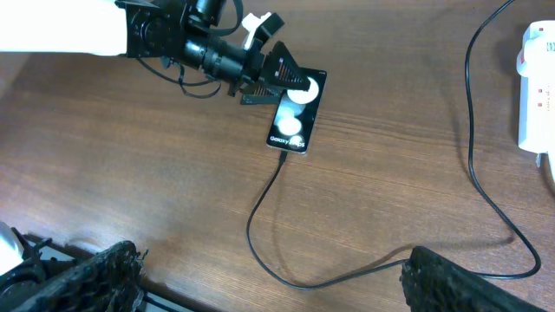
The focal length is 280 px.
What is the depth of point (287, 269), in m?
0.406
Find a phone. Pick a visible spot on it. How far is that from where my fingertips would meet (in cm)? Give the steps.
Where the fingertips would meet: pixel (274, 258), depth ≈ 9.5 cm
Phone: pixel (291, 126), depth ≈ 49.0 cm
Ahead = object depth − fingertip depth = 49.0 − 9.5 = 39.5 cm
Right of the fingertips ≈ 2.9 cm
Down from the fingertips ≈ -8.4 cm
Straight-line distance = √(ahead² + right² + down²) = √(39.5² + 2.9² + (-8.4)²) = 40.5 cm
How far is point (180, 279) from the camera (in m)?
0.442
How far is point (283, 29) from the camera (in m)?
0.592
